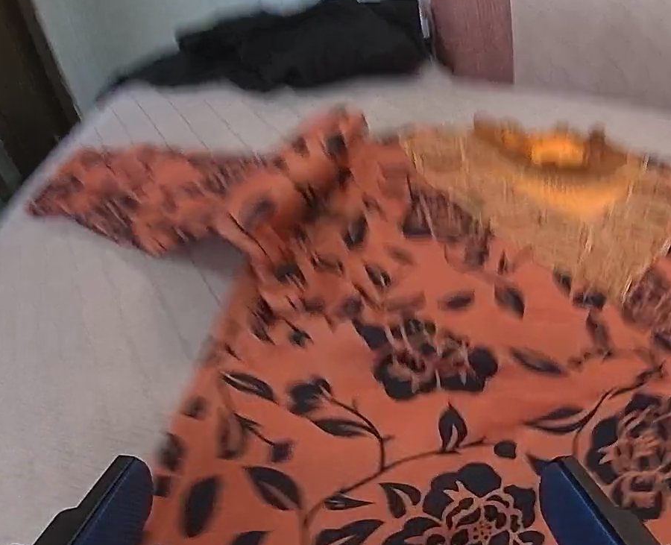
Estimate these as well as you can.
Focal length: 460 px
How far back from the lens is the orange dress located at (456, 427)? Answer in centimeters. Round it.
23cm.
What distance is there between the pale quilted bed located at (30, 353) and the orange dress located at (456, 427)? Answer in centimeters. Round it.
34cm.
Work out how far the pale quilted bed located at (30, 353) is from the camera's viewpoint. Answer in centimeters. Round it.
32cm.
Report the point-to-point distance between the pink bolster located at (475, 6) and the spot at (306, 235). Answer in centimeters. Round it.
45cm.
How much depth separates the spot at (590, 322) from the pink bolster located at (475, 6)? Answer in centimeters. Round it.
28cm.
